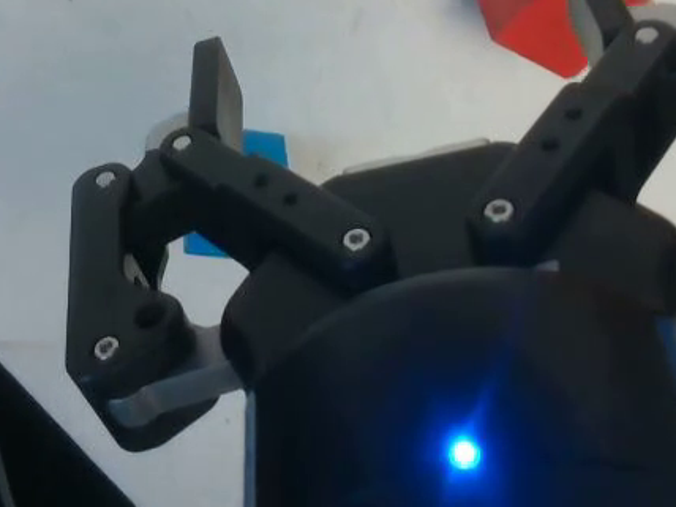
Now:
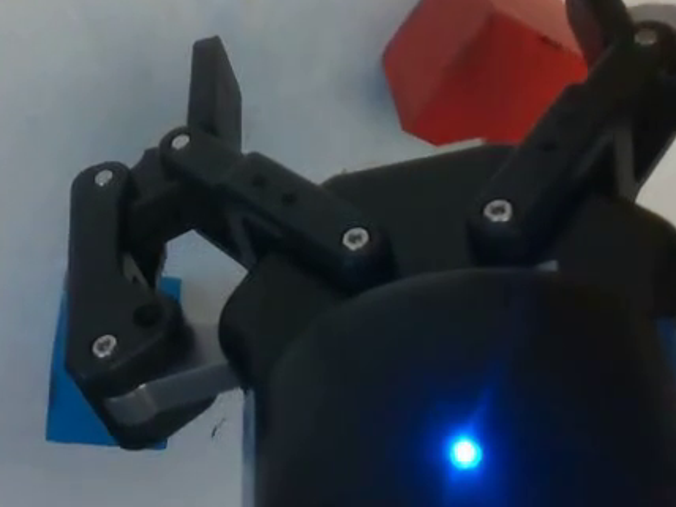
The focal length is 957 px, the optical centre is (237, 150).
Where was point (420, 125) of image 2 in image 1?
[506, 39]
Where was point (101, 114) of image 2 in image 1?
[243, 10]
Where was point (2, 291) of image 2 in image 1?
[143, 140]
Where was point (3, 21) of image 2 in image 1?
out of view
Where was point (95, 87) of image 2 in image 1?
out of view
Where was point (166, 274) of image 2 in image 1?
[273, 130]
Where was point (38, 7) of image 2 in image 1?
out of view
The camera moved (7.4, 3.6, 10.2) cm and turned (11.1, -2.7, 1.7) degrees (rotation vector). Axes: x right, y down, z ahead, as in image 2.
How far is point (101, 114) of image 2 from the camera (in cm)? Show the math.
Same point in image 1: (243, 10)
Lens distortion: small
Without the rotation = (243, 10) rotated by (-11.1, 2.7, -1.7) degrees = (287, 196)
Disparity in x = 287 - 101 = 186 px
Pixels from centre = 287 - 237 = 50 px
Depth = (focal length * move right - pixels from centre * move ahead) / disparity = (957 * 7.4 - 50 * 10.2) / 186 = (7081.8 - 510) / 186 = 6571.8 / 186 = 35.3 cm
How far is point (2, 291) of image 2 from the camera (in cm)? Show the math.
Same point in image 1: (143, 140)
Lens distortion: small
Without the rotation = (143, 140) rotated by (-11.1, 2.7, -1.7) degrees = (190, 329)
Disparity in x = 190 - 2 = 188 px
Pixels from centre = 190 - 237 = -47 px
Depth = (focal length * move right - pixels from centre * move ahead) / disparity = (957 * 7.4 - (-47) * 10.2) / 188 = (7081.8 - (-479.4)) / 188 = 7561.2 / 188 = 40.2 cm
